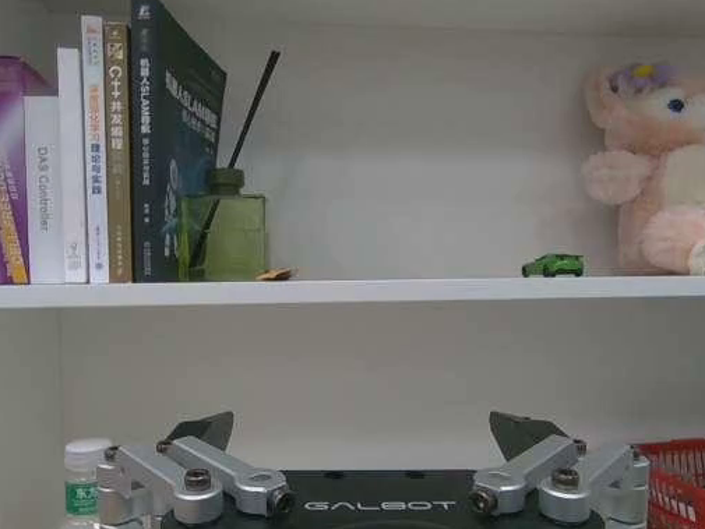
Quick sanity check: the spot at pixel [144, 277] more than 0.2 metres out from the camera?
Yes.
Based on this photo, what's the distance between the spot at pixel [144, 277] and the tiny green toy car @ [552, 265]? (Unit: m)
0.399 metres.
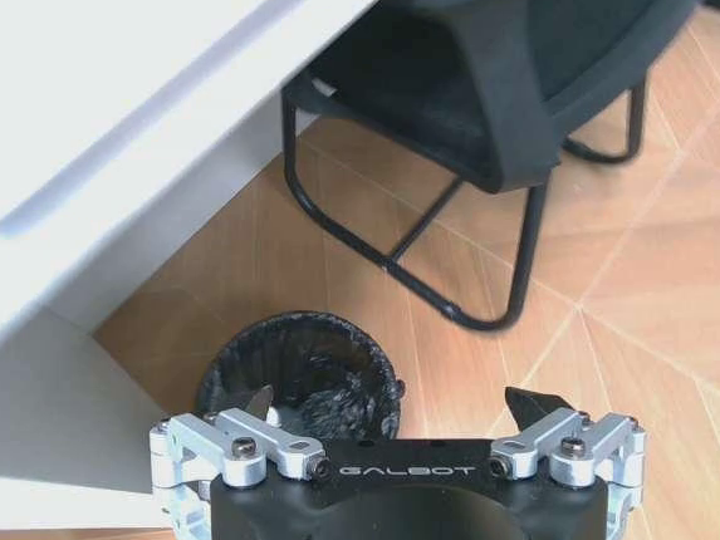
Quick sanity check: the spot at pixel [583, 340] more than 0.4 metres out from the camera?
Yes.
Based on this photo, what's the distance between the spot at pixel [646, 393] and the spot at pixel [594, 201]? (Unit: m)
0.400 metres.
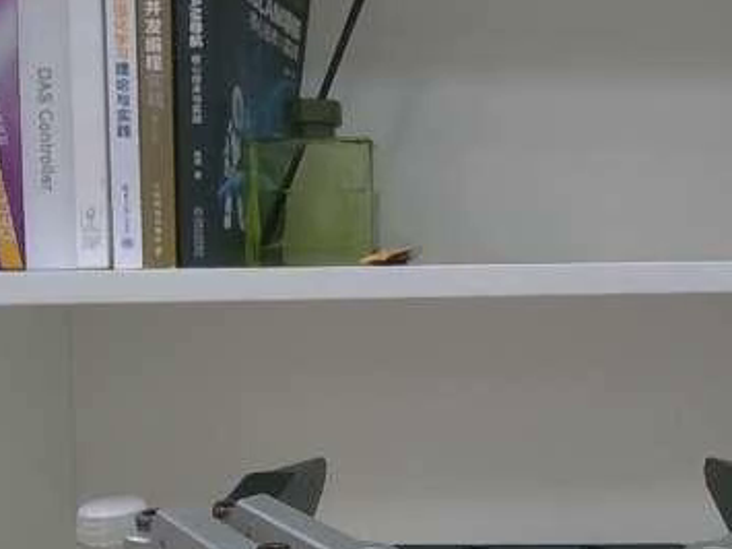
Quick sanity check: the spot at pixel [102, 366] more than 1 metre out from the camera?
No.
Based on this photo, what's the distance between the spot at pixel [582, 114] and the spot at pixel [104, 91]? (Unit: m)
0.389 metres.
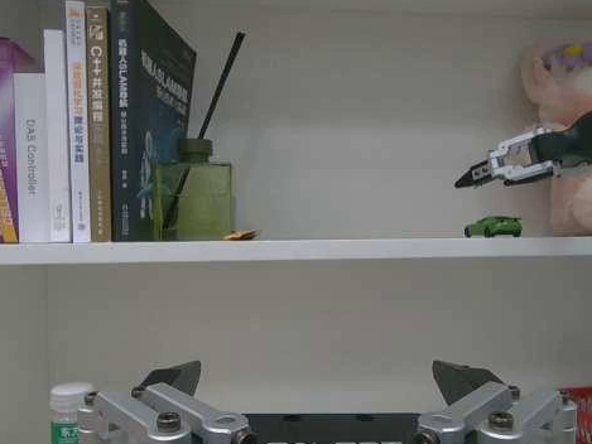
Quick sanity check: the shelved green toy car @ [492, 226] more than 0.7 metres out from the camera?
No.
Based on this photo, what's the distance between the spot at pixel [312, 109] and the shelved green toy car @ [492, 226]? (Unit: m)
0.299 metres.
